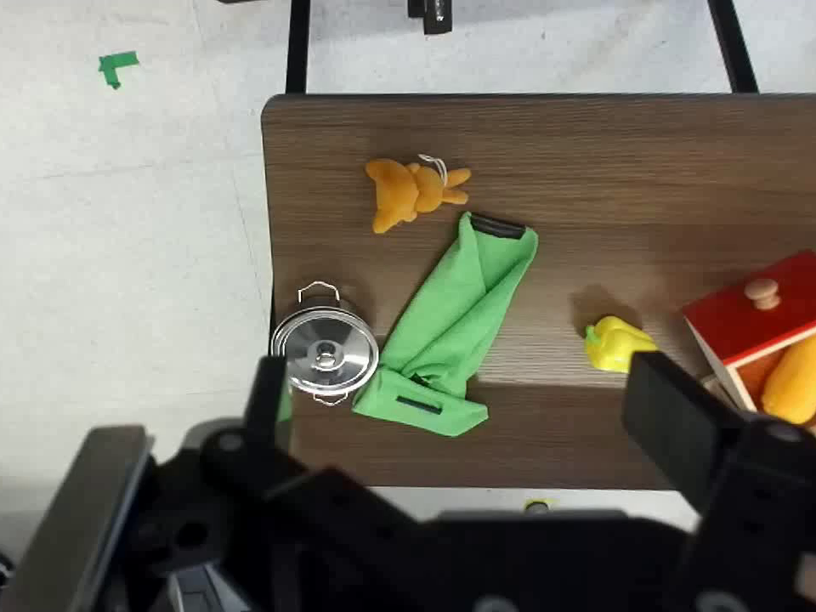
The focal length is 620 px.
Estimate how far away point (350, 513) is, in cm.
8.7
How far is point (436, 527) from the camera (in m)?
0.09
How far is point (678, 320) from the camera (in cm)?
59.8
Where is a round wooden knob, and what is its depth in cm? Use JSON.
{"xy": [762, 290], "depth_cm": 55.0}
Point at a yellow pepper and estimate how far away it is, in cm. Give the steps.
Location: (614, 341)
Edge pixels: (591, 361), (635, 328)
Size in pixels = sqrt((635 - 591)**2 + (361 - 328)**2) = 55 px
True size ~ 5.1 cm
Distance from the camera = focal length * true size / size in pixels = 620 * 5.1 / 55 = 57.5 cm
